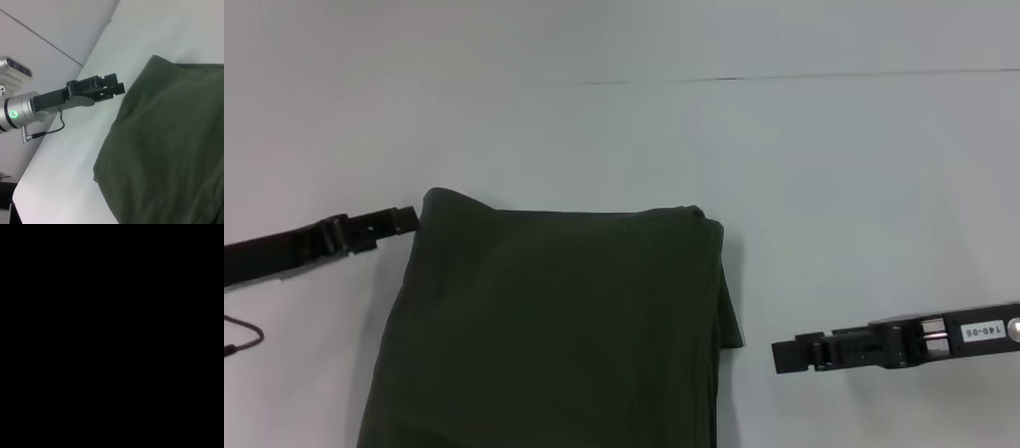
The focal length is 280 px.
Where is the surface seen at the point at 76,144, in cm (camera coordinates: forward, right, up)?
(62.8, -7.9, -7.3)

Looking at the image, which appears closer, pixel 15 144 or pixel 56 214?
pixel 56 214

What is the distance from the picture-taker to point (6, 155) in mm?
801

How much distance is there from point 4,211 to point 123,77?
1.397m

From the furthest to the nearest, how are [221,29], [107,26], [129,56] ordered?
[107,26], [129,56], [221,29]

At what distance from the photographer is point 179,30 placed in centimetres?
51.3

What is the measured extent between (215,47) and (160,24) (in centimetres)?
20.0

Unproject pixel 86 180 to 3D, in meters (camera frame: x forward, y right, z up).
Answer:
(0.520, -0.048, -0.127)

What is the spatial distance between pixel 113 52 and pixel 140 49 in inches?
5.14

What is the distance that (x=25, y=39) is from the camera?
31.11 inches

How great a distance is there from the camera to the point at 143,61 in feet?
1.867

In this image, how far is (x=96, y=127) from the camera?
595mm

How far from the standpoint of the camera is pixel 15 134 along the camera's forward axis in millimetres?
802

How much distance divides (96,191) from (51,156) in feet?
0.873

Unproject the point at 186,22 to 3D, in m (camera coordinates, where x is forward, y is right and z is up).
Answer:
(0.506, 0.133, 0.160)

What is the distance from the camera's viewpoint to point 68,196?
21.39 inches

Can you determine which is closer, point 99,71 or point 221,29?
point 221,29

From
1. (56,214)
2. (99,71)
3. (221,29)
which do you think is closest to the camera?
(221,29)

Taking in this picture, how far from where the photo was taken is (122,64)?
642 mm

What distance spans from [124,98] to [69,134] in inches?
8.38

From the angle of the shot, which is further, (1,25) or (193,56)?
(1,25)

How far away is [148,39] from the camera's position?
59.8cm

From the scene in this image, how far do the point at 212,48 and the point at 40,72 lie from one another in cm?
53.4
